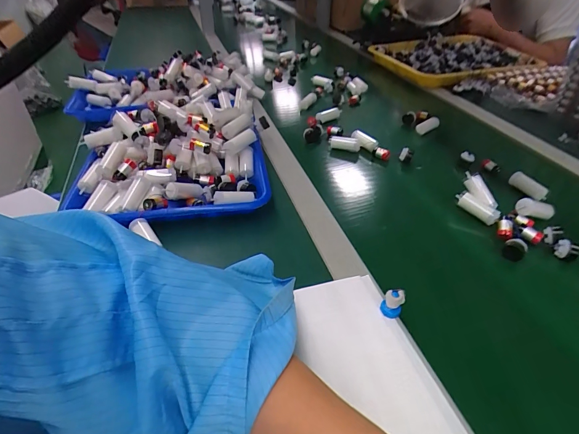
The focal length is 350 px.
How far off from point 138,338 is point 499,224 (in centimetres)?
41.7

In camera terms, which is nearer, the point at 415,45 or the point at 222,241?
the point at 222,241

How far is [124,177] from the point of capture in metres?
0.447

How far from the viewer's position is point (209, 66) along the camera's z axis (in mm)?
685

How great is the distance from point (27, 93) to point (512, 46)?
7.886 feet

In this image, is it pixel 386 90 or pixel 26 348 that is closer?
pixel 26 348

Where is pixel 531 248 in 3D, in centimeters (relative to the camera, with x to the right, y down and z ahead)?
(28.6, 3.7, 41.7)

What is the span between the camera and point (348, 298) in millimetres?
351

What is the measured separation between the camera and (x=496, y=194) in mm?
553

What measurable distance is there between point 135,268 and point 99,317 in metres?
0.035

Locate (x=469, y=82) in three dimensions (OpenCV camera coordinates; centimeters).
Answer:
(40.9, -30.5, 80.1)

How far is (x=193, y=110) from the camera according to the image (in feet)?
1.699

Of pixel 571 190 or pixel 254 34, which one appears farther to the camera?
pixel 254 34

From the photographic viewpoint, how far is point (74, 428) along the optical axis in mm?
176

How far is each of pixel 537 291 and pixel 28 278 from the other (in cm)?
49.9

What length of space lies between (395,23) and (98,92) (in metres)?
0.869

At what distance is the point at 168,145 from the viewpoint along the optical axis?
0.469 metres

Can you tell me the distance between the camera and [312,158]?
26.11 inches

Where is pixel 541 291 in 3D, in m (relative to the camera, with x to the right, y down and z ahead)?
(0.301, 0.089, 0.421)

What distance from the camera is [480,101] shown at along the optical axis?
0.768m

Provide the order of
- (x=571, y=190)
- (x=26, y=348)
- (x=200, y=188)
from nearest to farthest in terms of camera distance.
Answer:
(x=26, y=348) → (x=200, y=188) → (x=571, y=190)

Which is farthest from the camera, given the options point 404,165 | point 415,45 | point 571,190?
point 415,45

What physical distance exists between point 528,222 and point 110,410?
1.556ft
